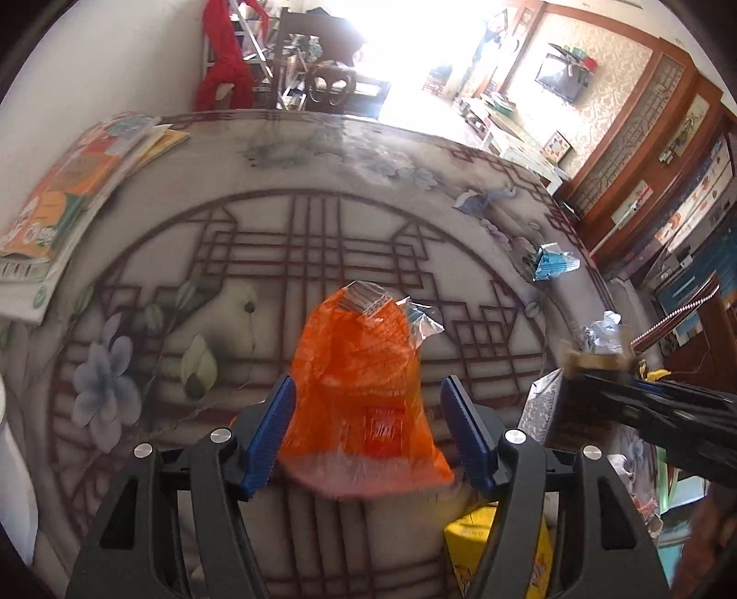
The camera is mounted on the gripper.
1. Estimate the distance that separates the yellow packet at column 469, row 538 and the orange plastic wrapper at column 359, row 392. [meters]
0.106 m
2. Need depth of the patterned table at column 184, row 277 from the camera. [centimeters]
18.1 cm
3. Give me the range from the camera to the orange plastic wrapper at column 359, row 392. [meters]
0.127 m
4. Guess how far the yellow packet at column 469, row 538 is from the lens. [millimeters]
109 mm
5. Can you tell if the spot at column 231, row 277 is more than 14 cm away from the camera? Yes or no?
yes
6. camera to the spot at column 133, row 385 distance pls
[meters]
0.132 m
